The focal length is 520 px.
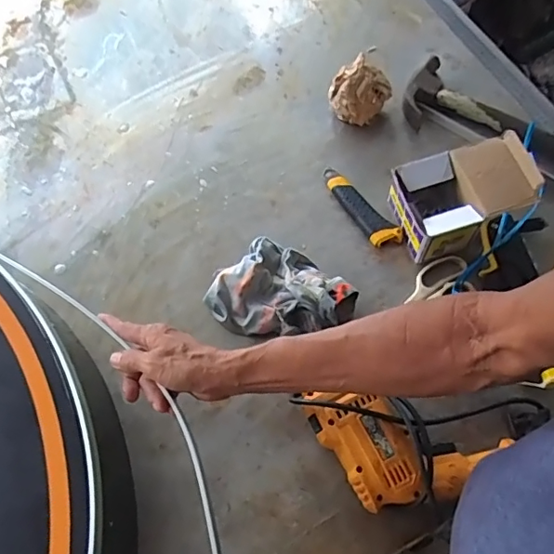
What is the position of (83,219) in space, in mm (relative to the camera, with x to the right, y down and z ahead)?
(-292, -86, 785)

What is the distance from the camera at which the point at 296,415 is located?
639mm

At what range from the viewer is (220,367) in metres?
0.484

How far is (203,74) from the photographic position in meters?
0.880

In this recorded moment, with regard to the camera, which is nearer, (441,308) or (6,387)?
(441,308)

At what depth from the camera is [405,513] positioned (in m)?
0.591

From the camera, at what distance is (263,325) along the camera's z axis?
674 millimetres

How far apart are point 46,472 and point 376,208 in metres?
0.545

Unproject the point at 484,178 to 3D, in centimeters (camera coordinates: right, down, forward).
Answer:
(27.0, -12.8, 67.8)

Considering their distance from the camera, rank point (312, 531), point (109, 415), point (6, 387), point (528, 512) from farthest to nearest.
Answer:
point (109, 415) → point (312, 531) → point (6, 387) → point (528, 512)

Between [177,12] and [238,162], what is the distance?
339 millimetres

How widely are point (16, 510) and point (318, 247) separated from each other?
1.551 ft

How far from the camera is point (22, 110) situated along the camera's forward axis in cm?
87.7

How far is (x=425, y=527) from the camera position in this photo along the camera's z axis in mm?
583

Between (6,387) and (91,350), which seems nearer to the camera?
(6,387)

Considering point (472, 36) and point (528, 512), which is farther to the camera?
point (472, 36)

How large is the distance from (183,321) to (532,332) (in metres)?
0.473

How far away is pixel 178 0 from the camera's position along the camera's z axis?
95.2 centimetres

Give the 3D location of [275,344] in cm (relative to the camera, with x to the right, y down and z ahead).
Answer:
(-0.1, 6.2, 47.8)

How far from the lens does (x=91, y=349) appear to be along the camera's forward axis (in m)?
0.695

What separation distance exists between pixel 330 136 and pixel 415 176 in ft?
0.612

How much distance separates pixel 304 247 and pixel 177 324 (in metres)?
0.208

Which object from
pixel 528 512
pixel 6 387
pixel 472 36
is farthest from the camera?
pixel 472 36
